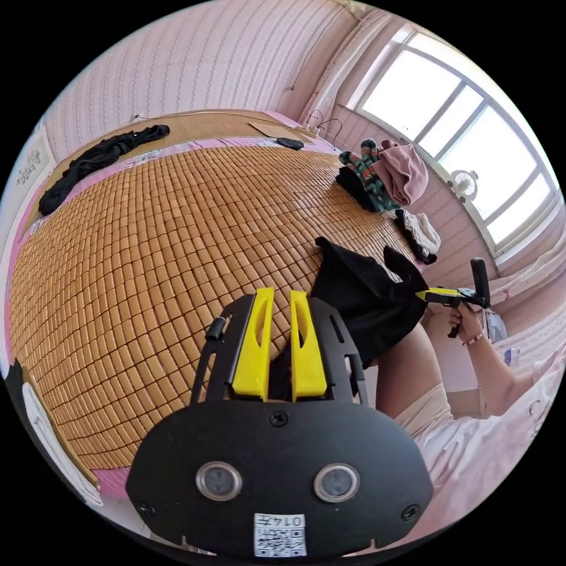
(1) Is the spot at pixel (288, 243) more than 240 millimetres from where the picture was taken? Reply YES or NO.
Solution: YES.
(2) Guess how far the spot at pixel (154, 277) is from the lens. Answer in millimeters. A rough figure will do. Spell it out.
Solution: Two hundred seventy-one millimetres.
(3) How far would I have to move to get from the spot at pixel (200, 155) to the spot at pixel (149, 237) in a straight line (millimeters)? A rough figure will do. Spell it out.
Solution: Four hundred thirty-seven millimetres.
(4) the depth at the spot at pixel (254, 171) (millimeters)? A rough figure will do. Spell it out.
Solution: Five hundred ten millimetres.
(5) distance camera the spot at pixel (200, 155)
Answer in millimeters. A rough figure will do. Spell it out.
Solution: Four hundred seventy-two millimetres.
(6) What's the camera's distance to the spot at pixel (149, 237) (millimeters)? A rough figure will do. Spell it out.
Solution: Two hundred ninety-seven millimetres.
